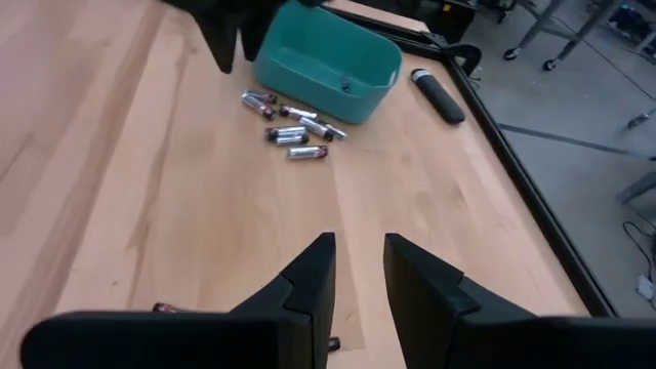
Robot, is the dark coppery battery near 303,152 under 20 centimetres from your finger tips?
no
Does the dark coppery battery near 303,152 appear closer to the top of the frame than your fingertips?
yes
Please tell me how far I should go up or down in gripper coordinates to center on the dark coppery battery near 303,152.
4.6 centimetres down
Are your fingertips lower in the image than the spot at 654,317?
no
